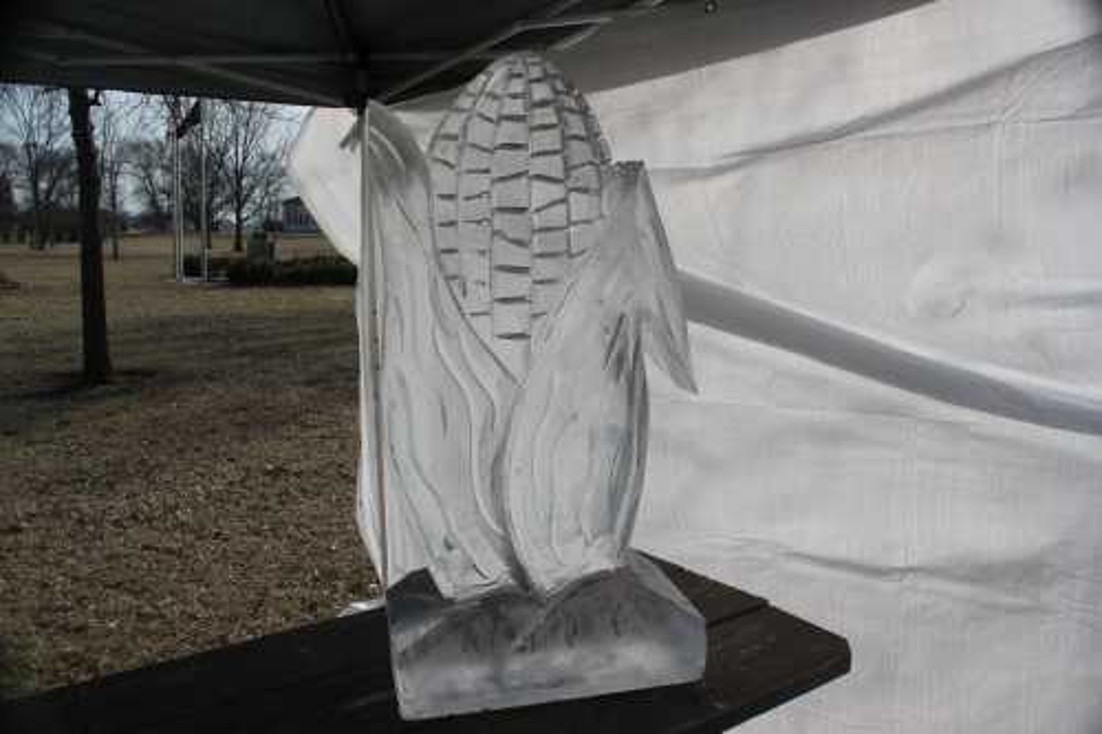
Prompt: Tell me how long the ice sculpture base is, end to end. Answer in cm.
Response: 51 centimetres or so.

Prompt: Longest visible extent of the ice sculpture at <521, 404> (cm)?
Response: around 104 centimetres

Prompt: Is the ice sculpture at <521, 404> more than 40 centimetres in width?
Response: yes

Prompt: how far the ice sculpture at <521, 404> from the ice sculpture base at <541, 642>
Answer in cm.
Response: Roughly 39 centimetres in a straight line.

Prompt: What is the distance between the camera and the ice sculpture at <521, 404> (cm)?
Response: The ice sculpture at <521, 404> sits about 209 centimetres away.

